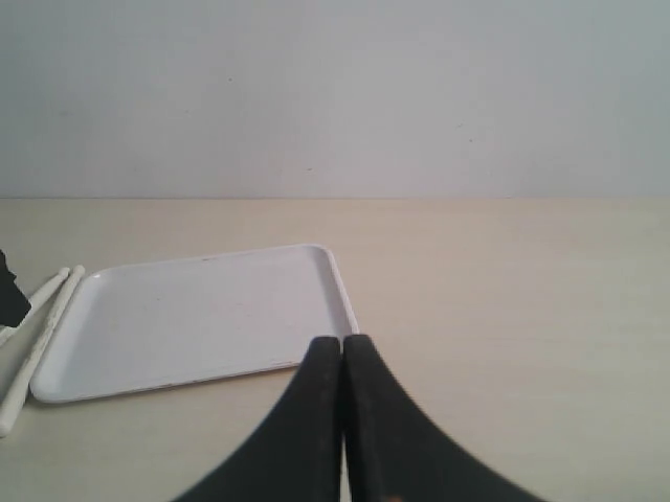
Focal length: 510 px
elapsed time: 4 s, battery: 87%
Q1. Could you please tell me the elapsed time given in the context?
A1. 4 s

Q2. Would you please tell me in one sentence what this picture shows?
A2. The picture shows a light wooden tabletop with an empty white tray and pale stick-like objects on the left, with dark gripper fingers at the bottom.

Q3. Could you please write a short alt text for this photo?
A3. A shallow white tray rests on a pale wooden surface in front of a plain wall.

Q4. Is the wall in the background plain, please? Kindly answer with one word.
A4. Yes

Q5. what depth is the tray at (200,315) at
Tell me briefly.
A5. The camera is 0.477 m from the tray at (200,315).

